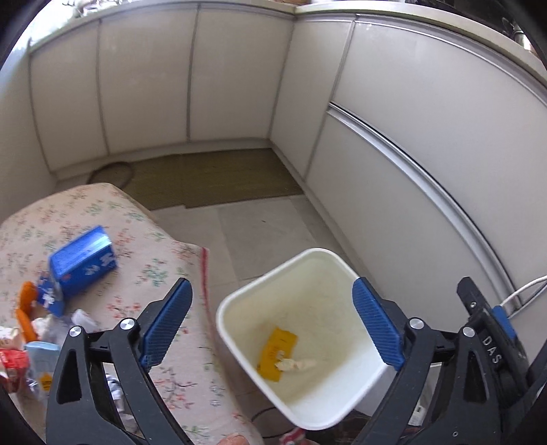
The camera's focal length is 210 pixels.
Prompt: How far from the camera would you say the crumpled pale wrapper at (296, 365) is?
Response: 40.1 centimeters

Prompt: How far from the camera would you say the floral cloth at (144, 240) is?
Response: 28.7 centimeters

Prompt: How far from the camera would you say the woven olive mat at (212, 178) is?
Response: 83.0 centimeters

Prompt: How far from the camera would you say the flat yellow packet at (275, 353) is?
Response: 41.9 centimeters

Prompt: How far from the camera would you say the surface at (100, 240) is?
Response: 22.6 centimeters

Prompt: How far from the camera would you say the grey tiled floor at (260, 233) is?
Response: 68.5 centimeters

